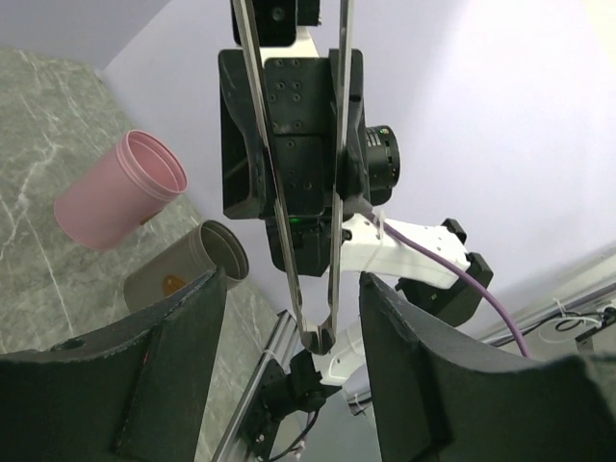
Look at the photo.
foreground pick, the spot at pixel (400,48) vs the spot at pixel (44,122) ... The spot at pixel (44,122).
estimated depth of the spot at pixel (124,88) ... 85.9cm.
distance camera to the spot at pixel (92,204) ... 50.3cm.
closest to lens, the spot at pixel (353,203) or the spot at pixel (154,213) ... The spot at pixel (353,203).
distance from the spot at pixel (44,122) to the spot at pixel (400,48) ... 67.1cm.
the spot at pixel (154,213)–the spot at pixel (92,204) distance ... 7.9cm.
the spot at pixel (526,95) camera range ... 76.9cm.
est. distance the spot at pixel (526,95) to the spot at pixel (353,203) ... 77.7cm.
